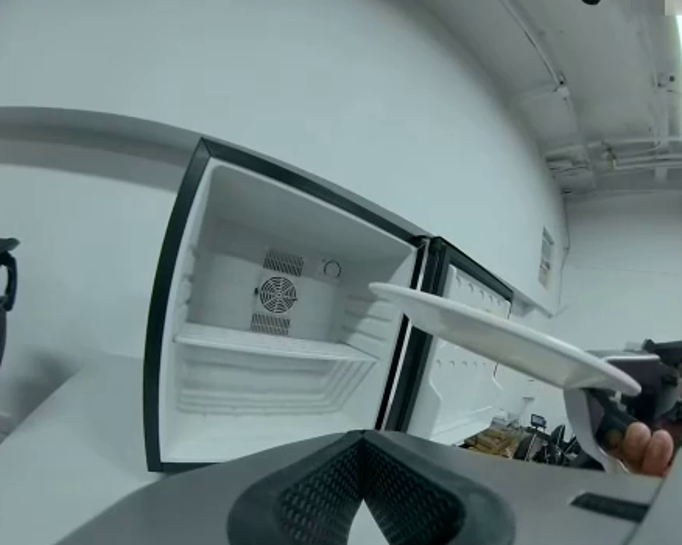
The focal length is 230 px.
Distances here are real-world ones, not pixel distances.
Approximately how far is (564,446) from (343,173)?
102.64 inches

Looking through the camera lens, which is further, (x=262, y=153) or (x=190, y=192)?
(x=262, y=153)

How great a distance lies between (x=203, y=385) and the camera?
434 mm

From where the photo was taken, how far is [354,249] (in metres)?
0.53

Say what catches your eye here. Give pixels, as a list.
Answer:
- plate [513,337]

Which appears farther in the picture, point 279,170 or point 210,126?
point 210,126

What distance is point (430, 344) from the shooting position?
402 millimetres

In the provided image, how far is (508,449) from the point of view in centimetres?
129.6

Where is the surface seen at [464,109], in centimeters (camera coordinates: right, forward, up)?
(73.4, 125.1, 104.4)

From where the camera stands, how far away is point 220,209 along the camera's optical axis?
1.348 feet

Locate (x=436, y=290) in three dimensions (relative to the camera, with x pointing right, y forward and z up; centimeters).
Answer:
(17.4, 40.9, -2.9)

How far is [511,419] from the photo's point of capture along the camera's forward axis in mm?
1579

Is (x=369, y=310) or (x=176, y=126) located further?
(x=176, y=126)

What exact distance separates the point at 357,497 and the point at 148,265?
86.8 cm

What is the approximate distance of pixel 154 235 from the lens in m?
0.68

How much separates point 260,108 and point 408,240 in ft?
2.26

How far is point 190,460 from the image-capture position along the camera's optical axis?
243 mm

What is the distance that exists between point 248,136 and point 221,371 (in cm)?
69.3
